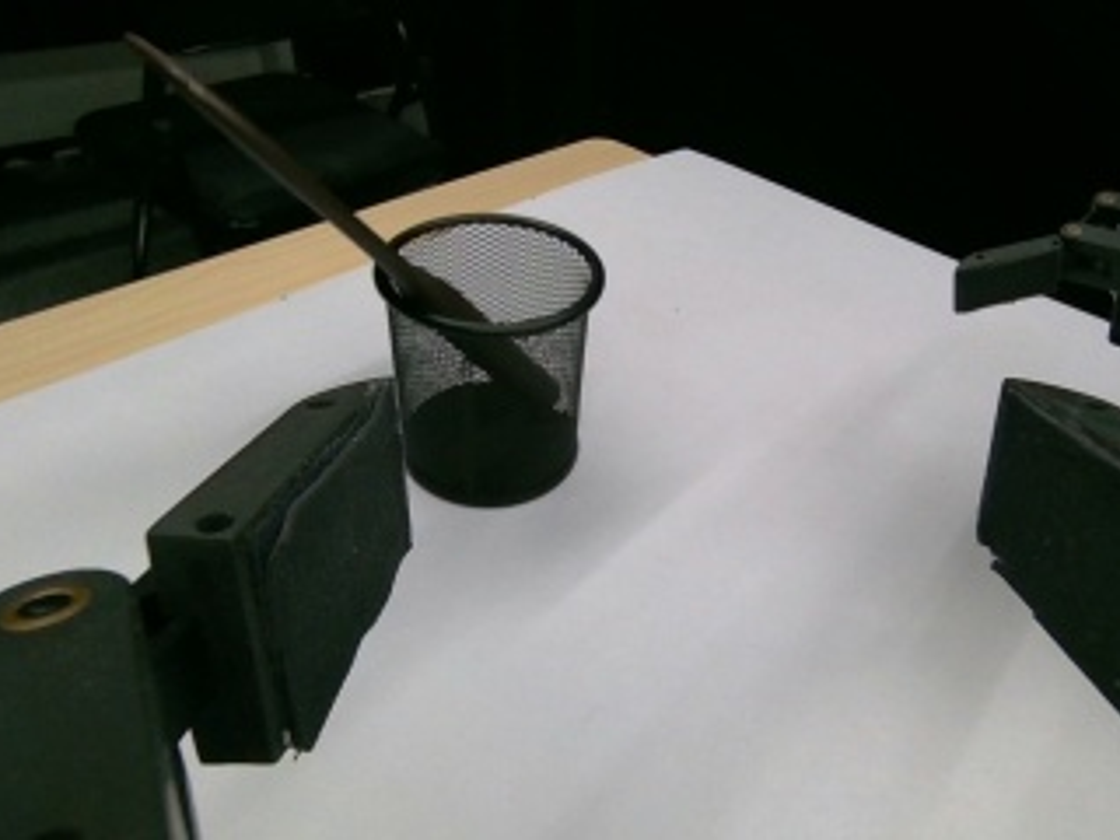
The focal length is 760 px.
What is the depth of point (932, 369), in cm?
46.6
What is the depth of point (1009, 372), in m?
0.47
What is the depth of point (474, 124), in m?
1.55
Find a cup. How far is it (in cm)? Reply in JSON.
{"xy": [491, 365], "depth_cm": 28.5}
